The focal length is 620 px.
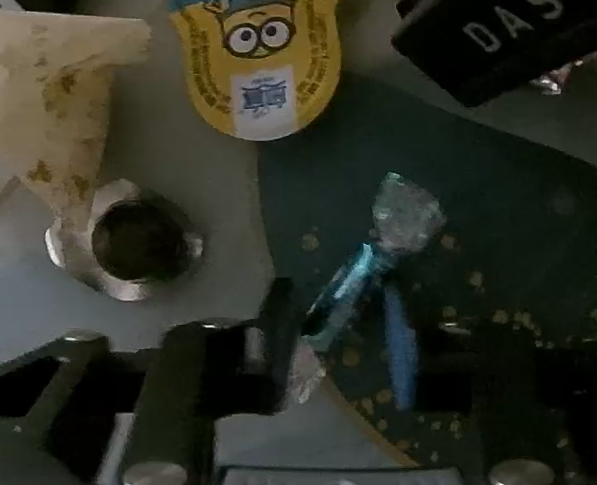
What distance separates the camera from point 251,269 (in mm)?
186

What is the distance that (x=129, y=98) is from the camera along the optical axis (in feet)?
0.627

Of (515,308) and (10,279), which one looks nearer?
(515,308)

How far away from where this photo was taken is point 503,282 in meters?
0.175

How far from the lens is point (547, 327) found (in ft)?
0.568

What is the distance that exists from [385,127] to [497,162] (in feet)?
0.114

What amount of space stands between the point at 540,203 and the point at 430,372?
0.099m

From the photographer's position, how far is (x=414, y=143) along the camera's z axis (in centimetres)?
18.0

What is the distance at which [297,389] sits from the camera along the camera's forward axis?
0.184 meters

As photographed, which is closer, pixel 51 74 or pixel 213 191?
pixel 51 74

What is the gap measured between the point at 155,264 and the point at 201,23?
7.4 cm

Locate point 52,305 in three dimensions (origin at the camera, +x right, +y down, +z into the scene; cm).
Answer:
(-8.1, 2.3, 19.5)

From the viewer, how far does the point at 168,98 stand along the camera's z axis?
190 millimetres

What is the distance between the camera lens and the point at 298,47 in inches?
6.85

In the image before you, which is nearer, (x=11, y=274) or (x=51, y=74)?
(x=51, y=74)

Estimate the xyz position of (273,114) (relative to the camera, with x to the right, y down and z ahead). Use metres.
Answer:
(-0.007, -0.036, 0.174)

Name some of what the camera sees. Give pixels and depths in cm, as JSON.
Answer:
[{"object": "small blue twisted candy wrapper", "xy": [370, 264], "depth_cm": 17.7}]

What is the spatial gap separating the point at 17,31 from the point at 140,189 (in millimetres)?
60
